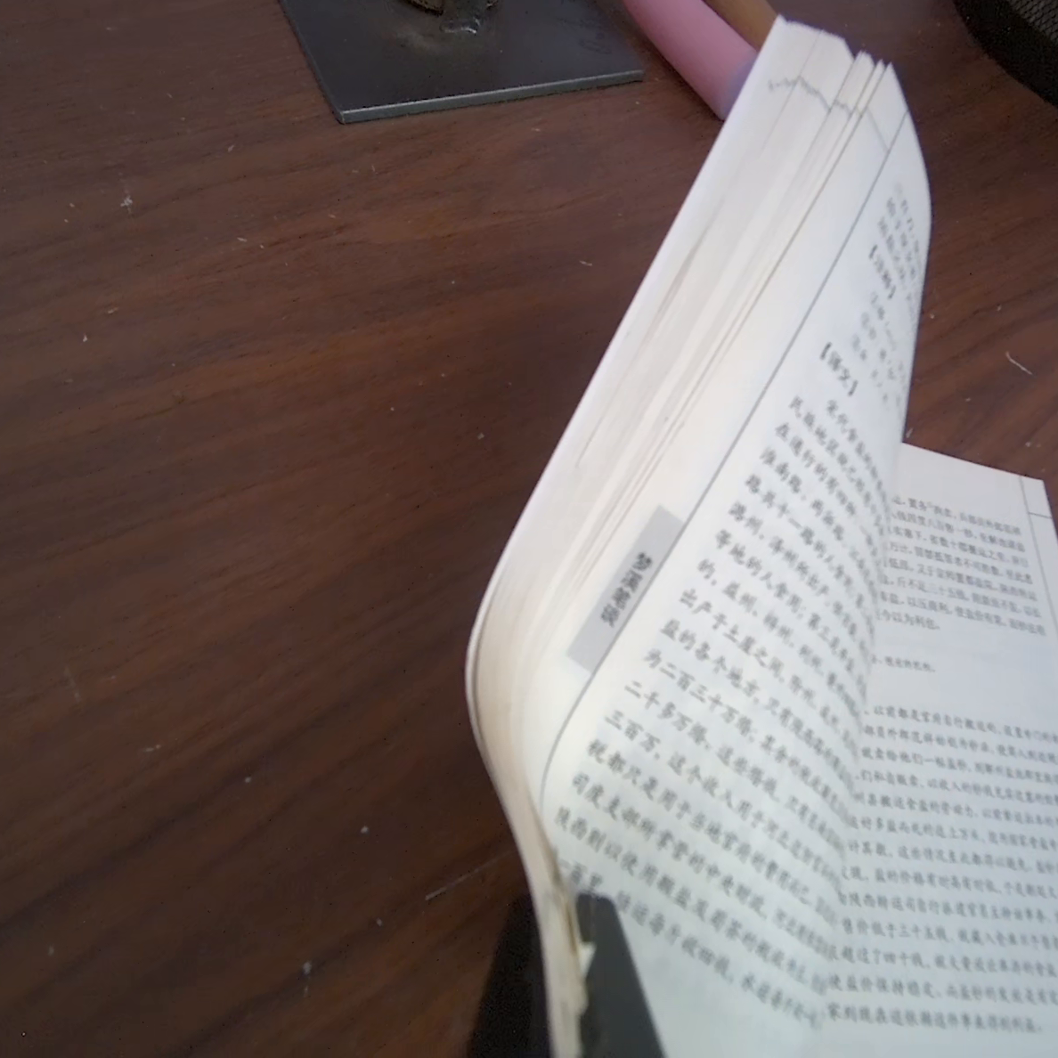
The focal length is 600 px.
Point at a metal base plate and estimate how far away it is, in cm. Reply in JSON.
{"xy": [386, 58], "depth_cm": 24.6}
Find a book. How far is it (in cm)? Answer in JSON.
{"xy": [790, 726], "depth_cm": 12.1}
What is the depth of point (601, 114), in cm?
26.0
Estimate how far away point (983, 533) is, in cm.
21.2
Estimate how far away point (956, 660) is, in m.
0.191
